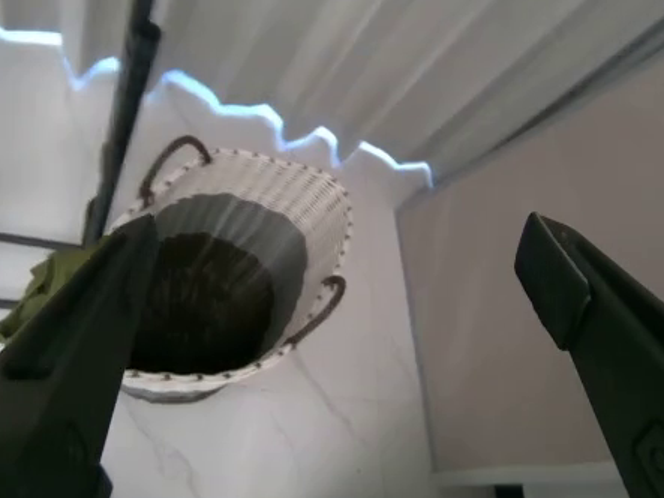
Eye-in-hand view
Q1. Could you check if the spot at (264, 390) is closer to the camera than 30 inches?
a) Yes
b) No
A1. b

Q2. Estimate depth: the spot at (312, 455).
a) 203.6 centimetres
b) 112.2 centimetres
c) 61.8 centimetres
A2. b

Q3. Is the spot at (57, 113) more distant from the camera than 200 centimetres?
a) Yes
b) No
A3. b

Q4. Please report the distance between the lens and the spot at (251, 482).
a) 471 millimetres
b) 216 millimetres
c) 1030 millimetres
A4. c

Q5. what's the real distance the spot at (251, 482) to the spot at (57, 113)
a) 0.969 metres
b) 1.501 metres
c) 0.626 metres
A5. a

